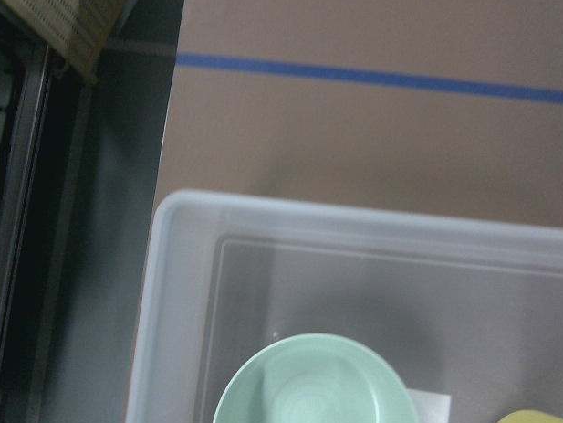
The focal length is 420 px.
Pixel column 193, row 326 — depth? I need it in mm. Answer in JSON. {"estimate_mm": 290}
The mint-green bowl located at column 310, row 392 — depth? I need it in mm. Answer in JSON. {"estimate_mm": 285}
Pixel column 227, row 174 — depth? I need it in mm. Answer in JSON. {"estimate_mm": 307}
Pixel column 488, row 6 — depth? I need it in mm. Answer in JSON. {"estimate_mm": 314}
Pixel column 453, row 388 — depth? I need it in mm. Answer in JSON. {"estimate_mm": 282}
